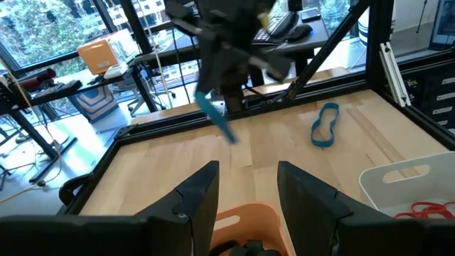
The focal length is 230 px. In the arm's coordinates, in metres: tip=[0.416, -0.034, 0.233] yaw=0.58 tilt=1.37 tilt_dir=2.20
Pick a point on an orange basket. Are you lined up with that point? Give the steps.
Orange basket: at (257, 227)
Spot straight below the gripper: below the image
Offset right in the image ≈ -0.026 m
Offset up in the image ≈ 0.108 m
Image right, in the arm's axes = (cos(yaw), sin(yaw)) = (cos(0.58), sin(0.58)) = (0.836, 0.548)
Image up, in the arm's axes = (-sin(yaw), cos(yaw)) = (-0.548, 0.836)
Move = offset right * image right + offset up * image up = -0.026 * (0.836, 0.548) + 0.108 * (-0.548, 0.836) = (-0.081, 0.076) m
Goal = tip + move = (0.416, -0.034) + (-0.081, 0.076) = (0.335, 0.042) m
Length of the move = sqrt((-0.081)^2 + 0.076^2) = 0.111 m
Lined up (within 0.02 m)? 0.111 >= 0.02, so no
